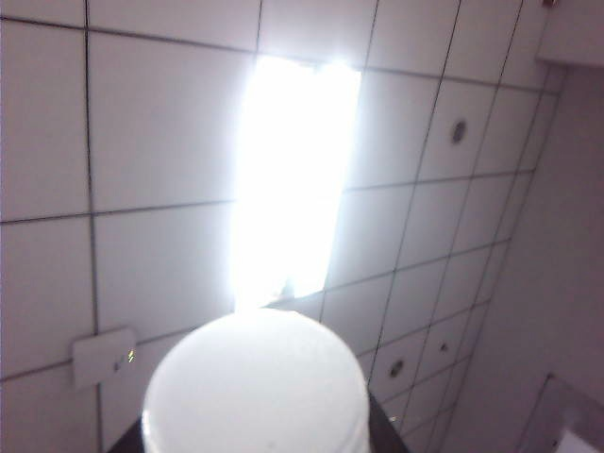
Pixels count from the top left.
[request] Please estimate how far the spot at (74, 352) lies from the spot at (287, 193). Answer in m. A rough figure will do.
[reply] 1.0
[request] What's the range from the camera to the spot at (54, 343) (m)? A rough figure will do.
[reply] 1.6
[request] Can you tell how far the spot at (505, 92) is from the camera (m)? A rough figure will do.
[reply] 2.7
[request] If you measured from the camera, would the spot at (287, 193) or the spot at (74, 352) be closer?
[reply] spot at (74, 352)
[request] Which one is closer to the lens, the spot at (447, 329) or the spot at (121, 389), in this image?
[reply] spot at (121, 389)
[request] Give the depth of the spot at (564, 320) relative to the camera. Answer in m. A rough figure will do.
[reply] 3.2
